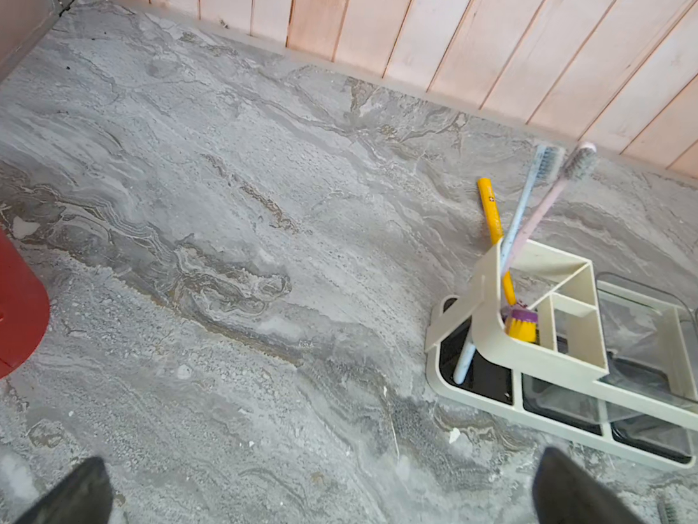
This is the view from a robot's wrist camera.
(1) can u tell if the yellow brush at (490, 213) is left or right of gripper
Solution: Right
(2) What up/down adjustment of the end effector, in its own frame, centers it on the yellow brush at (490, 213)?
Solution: 100 mm down
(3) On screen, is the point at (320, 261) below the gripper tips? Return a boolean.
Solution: False
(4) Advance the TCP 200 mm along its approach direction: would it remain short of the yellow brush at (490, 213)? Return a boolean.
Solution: True
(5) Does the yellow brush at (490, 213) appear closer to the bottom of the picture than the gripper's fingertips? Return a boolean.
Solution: False
